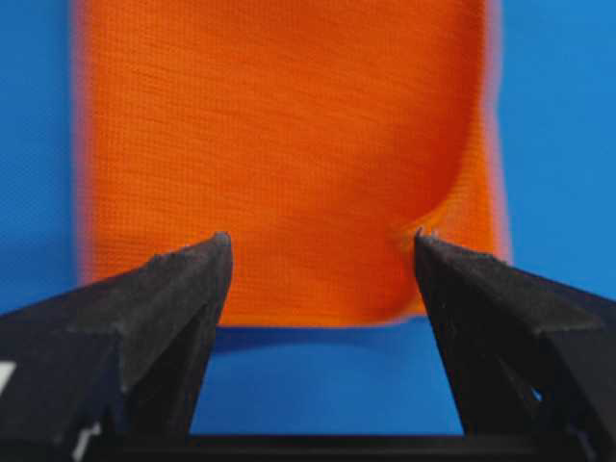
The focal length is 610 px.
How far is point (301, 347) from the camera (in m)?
0.205
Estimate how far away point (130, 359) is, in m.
0.097
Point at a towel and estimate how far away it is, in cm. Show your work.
Position in the image: (278, 143)
Edges: (81, 163), (493, 163)
Apparent span = 493 - 81 = 412 px
Real span ≈ 14.4 cm
Distance = focal length × real span / apparent span = 610 × 14.4 / 412 = 21.3 cm
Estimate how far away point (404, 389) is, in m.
0.206
